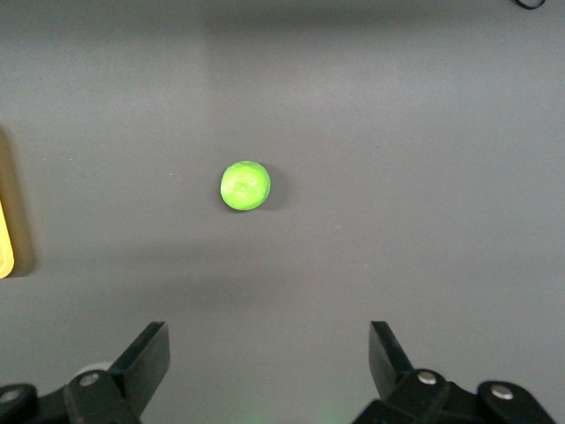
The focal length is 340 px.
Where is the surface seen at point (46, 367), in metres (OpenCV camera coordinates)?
(-0.445, 0.288, 0.631)

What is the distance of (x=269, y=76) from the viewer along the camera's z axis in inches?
20.90

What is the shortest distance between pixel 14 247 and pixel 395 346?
68.3 cm

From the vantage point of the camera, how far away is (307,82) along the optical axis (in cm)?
53.3

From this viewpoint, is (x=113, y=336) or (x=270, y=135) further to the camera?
(x=113, y=336)

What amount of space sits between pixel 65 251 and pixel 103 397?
0.590 m

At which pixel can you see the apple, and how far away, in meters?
(245,185), 0.496 meters

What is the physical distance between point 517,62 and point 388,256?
1.204ft

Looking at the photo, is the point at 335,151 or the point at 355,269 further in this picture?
the point at 355,269

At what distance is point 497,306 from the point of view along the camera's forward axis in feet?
2.010

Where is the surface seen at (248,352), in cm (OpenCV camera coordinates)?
(-6.7, 25.7, 62.8)

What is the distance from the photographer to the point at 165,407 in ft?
2.134

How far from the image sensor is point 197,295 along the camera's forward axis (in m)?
0.604

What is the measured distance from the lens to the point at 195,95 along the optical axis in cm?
53.5

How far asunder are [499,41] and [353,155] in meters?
0.280

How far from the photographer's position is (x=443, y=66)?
0.529 meters

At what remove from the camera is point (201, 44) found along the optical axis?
0.521 m
